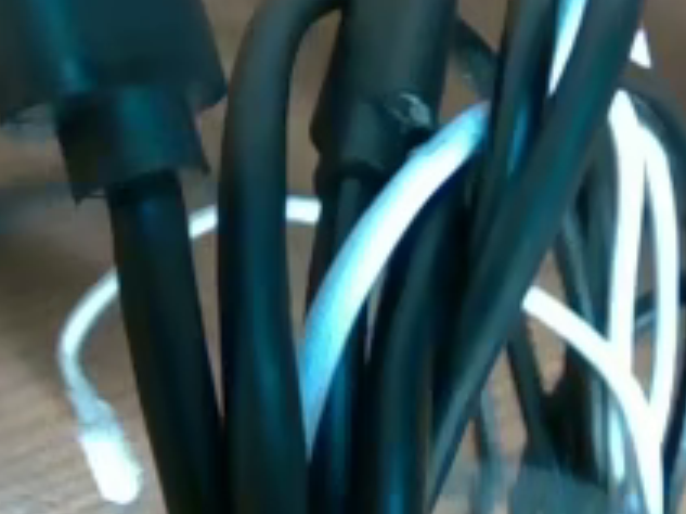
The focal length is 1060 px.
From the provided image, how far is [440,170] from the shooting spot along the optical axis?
90 millimetres

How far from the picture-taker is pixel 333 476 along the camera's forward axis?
78mm

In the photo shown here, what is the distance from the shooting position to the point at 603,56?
9.6cm

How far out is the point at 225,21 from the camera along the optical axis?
0.828 ft

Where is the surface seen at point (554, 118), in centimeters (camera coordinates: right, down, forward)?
(1.9, -1.2, 9.4)

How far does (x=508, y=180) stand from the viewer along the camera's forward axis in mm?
93

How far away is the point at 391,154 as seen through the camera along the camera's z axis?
92mm

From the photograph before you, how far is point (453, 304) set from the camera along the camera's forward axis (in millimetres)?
87

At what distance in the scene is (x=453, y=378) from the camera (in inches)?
3.33

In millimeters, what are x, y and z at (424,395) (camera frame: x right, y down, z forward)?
(6, 11, 82)

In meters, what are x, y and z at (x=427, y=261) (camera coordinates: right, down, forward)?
(0.007, 0.000, 0.087)

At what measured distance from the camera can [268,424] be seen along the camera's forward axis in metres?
0.074
